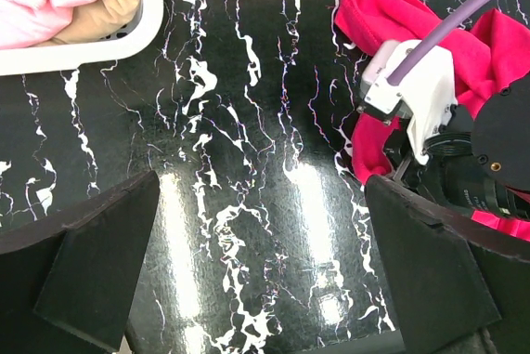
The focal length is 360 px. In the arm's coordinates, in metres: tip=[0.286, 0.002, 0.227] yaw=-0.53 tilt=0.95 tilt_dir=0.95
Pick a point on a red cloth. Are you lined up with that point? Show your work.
Red cloth: pixel (499, 51)
Spot straight below the gripper: (237, 171)
Error right in the image ≈ 0.253 m
Error up in the image ≈ 0.119 m
Image right, in the arm's axes = (cos(yaw), sin(yaw)) = (cos(-0.53), sin(-0.53)) = (0.863, -0.506)
Image up, in the arm's axes = (-sin(yaw), cos(yaw)) = (0.506, 0.863)
Move = error right * image right + error up * image up = 0.253 * (0.863, -0.506) + 0.119 * (0.506, 0.863) = (0.279, -0.025) m
Goal = tip + move = (0.286, 0.002) + (0.279, -0.025) = (0.565, -0.023) m
Length of the move = sqrt(0.279^2 + (-0.025)^2) = 0.280 m
Lined up (within 0.02 m)? 0.280 >= 0.02, so no
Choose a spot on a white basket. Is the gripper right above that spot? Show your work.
White basket: pixel (22, 60)
Spot straight below the gripper: (237, 171)
Error right in the image ≈ -0.153 m
Error up in the image ≈ 0.076 m
Image right, in the arm's axes = (cos(yaw), sin(yaw)) = (cos(-0.53), sin(-0.53)) = (0.863, -0.506)
Image up, in the arm's axes = (-sin(yaw), cos(yaw)) = (0.506, 0.863)
Move = error right * image right + error up * image up = -0.153 * (0.863, -0.506) + 0.076 * (0.506, 0.863) = (-0.094, 0.143) m
Goal = tip + move = (0.286, 0.002) + (-0.094, 0.143) = (0.192, 0.145) m
Length of the move = sqrt((-0.094)^2 + 0.143^2) = 0.171 m
Lined up (within 0.02 m)? 0.171 >= 0.02, so no
